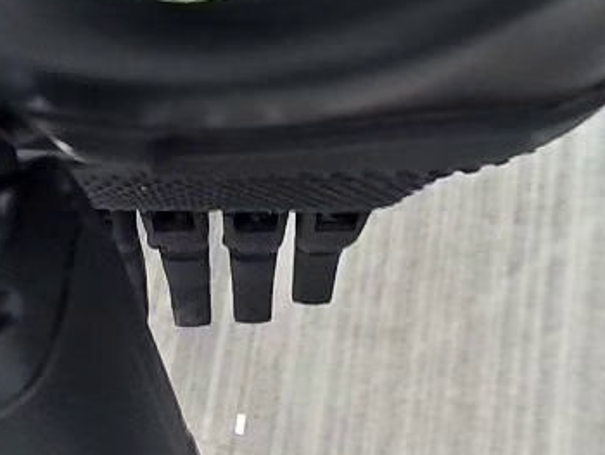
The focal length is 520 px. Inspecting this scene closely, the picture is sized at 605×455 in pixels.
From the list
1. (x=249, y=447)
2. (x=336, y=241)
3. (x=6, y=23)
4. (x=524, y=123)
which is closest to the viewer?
(x=6, y=23)

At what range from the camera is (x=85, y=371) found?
5.8cm

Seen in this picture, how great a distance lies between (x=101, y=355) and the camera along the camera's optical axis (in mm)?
61

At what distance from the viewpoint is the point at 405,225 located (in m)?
0.708

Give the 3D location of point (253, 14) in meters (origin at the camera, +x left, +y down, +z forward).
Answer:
(0.005, -0.022, 0.054)

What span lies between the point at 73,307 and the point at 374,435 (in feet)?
2.164

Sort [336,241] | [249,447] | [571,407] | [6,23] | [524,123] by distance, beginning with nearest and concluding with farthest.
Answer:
1. [6,23]
2. [524,123]
3. [336,241]
4. [571,407]
5. [249,447]

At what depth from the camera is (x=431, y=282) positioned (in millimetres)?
664

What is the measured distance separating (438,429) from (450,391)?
0.046 m

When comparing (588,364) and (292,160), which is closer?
(292,160)

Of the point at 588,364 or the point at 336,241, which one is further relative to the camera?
the point at 588,364

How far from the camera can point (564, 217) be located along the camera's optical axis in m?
0.606

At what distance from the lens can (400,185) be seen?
0.295ft

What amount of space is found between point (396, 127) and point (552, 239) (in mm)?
595

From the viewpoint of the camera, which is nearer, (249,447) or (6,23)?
(6,23)

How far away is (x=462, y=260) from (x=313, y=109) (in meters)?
0.619

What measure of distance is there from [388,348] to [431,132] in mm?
633

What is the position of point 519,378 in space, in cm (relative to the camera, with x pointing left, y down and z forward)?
(-23.1, 16.3, 58.6)

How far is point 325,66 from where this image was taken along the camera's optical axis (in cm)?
5.8

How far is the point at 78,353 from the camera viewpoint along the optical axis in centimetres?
5.8

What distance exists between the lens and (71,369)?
0.186 feet

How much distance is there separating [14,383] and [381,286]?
0.672 m

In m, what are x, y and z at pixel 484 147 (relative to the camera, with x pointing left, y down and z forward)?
(-0.024, -0.011, 0.075)
